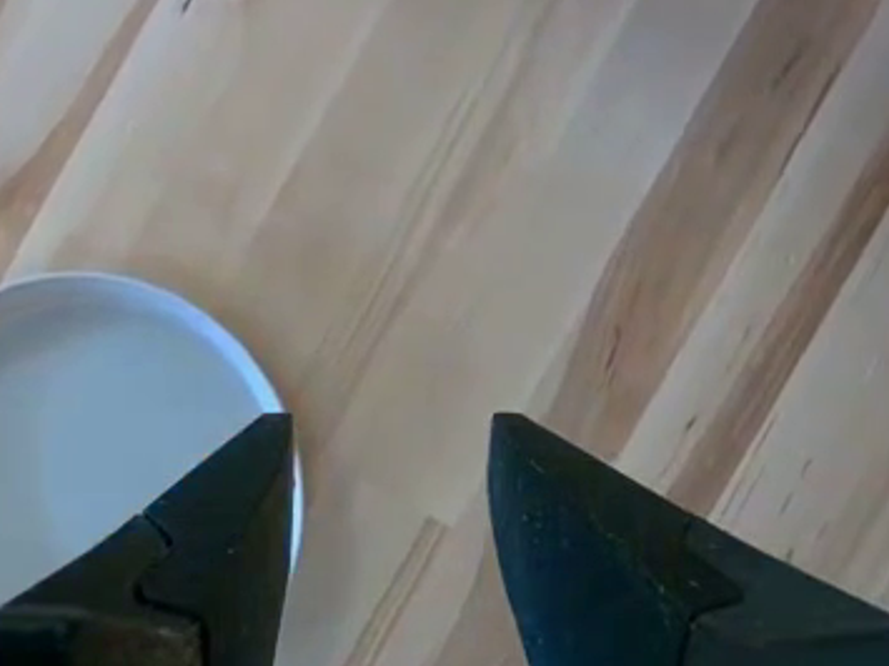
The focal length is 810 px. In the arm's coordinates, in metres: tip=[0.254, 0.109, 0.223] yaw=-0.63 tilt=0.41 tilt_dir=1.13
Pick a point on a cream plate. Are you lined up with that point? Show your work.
Cream plate: pixel (63, 441)
Spot straight below the gripper: (402, 387)
Error right in the image ≈ -0.147 m
Error up in the image ≈ -0.023 m
Image right, in the arm's axes = (cos(yaw), sin(yaw)) = (cos(-0.63), sin(-0.63)) = (0.808, -0.589)
Image up, in the arm's axes = (-sin(yaw), cos(yaw)) = (0.589, 0.808)
Move = error right * image right + error up * image up = -0.147 * (0.808, -0.589) + (-0.023) * (0.589, 0.808) = (-0.132, 0.068) m
Goal = tip + move = (0.254, 0.109) + (-0.132, 0.068) = (0.122, 0.177) m
Distance to move = sqrt((-0.132)^2 + 0.068^2) = 0.148 m
Lined up (within 0.02 m)? 0.148 >= 0.02, so no
